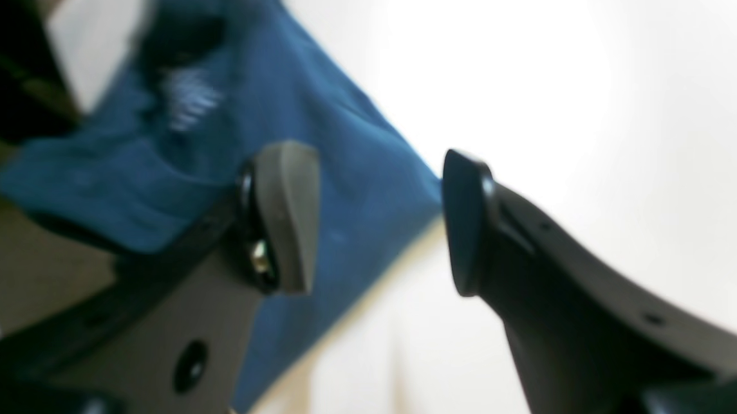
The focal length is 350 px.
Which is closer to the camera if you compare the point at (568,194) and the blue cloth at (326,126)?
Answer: Should be the blue cloth at (326,126).
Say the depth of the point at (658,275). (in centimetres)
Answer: 19.4 centimetres or so.
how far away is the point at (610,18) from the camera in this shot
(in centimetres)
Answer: About 21.4 centimetres.
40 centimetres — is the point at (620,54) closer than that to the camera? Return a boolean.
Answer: True
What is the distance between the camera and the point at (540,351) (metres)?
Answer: Close to 0.072 metres.
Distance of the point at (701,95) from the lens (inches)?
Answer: Close to 7.9 inches.
